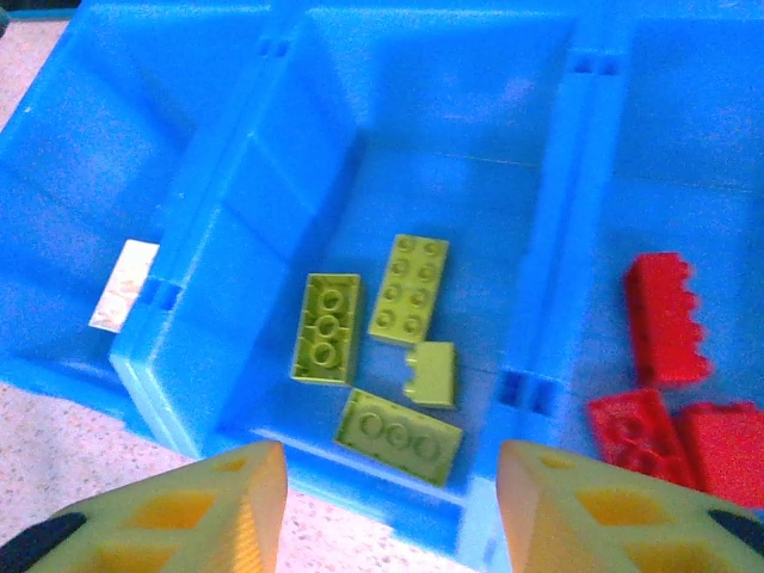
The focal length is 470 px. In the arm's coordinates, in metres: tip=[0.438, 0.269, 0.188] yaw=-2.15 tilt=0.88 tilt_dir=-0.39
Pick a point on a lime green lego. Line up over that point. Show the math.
Lime green lego: pixel (383, 430)
Spot straight below the gripper: (462, 478)
Offset right in the image ≈ -0.040 m
Offset up in the image ≈ 0.025 m
Image right, in the arm's axes = (cos(yaw), sin(yaw)) = (cos(-2.15), sin(-2.15)) = (-0.547, -0.837)
Image up, in the arm's axes = (-sin(yaw), cos(yaw)) = (0.837, -0.547)
Move = offset right * image right + offset up * image up = -0.040 * (-0.547, -0.837) + 0.025 * (0.837, -0.547) = (0.043, 0.020) m
New position = tip + move = (0.438, 0.269) + (0.043, 0.020) = (0.481, 0.289) m
Length of the move = sqrt(0.043^2 + 0.020^2) = 0.047 m
Lined up to begin with (within 0.02 m)? 0.047 >= 0.02, so no
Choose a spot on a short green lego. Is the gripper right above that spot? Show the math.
Short green lego: pixel (330, 319)
Spot straight below the gripper: (462, 478)
Offset right in the image ≈ -0.068 m
Offset up in the image ≈ 0.087 m
Image right, in the arm's axes = (cos(yaw), sin(yaw)) = (cos(-2.15), sin(-2.15)) = (-0.547, -0.837)
Image up, in the arm's axes = (-sin(yaw), cos(yaw)) = (0.837, -0.547)
Move = offset right * image right + offset up * image up = -0.068 * (-0.547, -0.837) + 0.087 * (0.837, -0.547) = (0.110, 0.009) m
New position = tip + move = (0.438, 0.269) + (0.110, 0.009) = (0.548, 0.278) m
Length of the move = sqrt(0.110^2 + 0.009^2) = 0.110 m
Lined up (within 0.02 m)? 0.110 >= 0.02, so no
